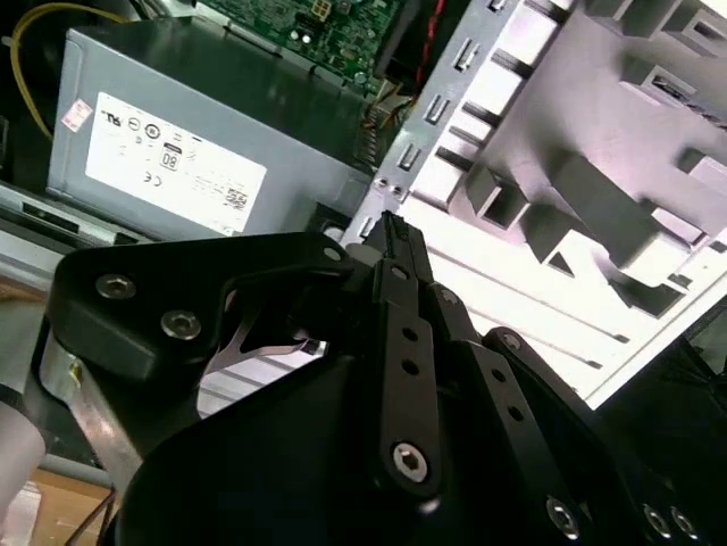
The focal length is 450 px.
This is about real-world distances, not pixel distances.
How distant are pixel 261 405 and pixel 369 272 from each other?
0.210 feet

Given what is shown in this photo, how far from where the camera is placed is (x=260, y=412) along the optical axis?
2.78 inches

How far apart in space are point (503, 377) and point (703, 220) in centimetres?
38.0

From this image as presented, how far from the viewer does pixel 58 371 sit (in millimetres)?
79

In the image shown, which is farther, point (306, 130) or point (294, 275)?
point (306, 130)

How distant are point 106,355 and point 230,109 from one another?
0.149m

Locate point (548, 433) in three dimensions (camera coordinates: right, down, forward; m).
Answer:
(0.042, 0.038, 0.102)

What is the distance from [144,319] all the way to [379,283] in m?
0.057

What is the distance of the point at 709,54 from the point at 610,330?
252 mm

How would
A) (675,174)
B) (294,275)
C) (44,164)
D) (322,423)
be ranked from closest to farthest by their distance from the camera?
(322,423) → (294,275) → (44,164) → (675,174)

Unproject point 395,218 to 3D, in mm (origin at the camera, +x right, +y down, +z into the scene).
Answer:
(12, -18, 163)

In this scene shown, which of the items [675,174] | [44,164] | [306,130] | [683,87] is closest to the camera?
[306,130]

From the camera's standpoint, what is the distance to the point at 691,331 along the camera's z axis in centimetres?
128.2

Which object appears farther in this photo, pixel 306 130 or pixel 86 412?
pixel 306 130

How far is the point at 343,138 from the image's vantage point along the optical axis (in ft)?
0.772

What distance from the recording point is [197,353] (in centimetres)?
7.4

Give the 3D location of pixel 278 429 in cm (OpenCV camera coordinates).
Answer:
(-1.3, 2.5, 6.9)

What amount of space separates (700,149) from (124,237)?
403 mm

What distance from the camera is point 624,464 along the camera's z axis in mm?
89

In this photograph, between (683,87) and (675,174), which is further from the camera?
(675,174)

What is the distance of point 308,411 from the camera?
75 mm

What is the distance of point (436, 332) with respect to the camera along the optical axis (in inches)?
4.54

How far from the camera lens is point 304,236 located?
0.394 ft
